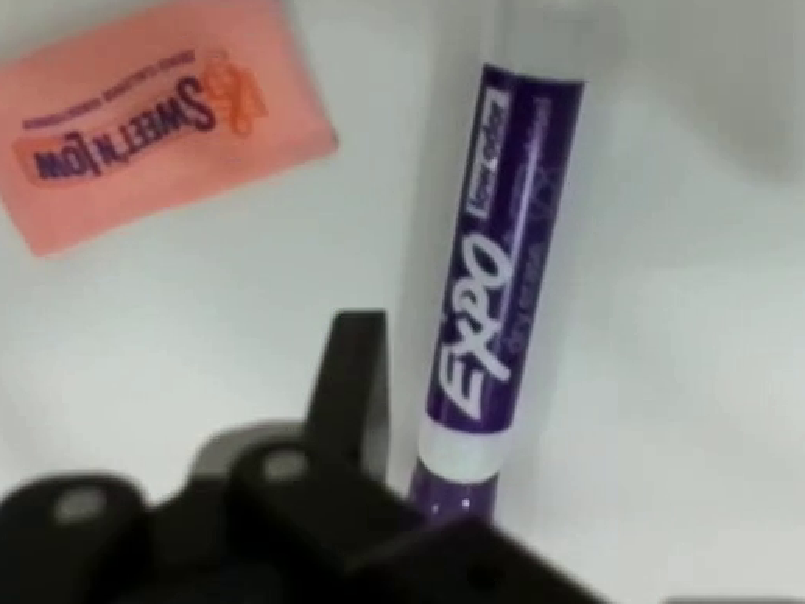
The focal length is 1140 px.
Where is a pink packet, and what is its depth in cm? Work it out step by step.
Location: (153, 112)
Endpoints: (107, 23), (176, 204)
Apparent span = sqrt((176 - 107)^2 + (204 - 23)^2) = 194 px
Physical span ≈ 3.4 cm
Depth = focal length * physical span / apparent span = 1140 * 3.4 / 194 = 20.0 cm
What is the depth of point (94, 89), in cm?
19.8
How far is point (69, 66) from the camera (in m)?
0.197
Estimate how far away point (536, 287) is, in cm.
19.8
